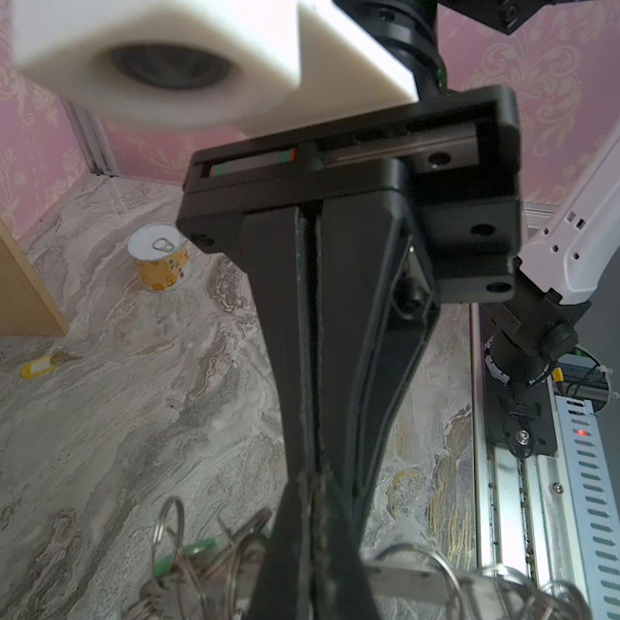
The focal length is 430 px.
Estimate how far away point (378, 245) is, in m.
0.105
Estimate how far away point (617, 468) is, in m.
0.444
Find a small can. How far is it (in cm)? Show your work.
Pixel: (158, 251)
Edge pixels: (148, 224), (174, 285)
Apparent size = √((174 − 148)² + (285 − 224)²) = 66 px
Actual size ≈ 9.0 cm
Distance from the camera = focal length × actual size / apparent size = 430 × 9.0 / 66 = 58.6 cm
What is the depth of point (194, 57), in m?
0.064
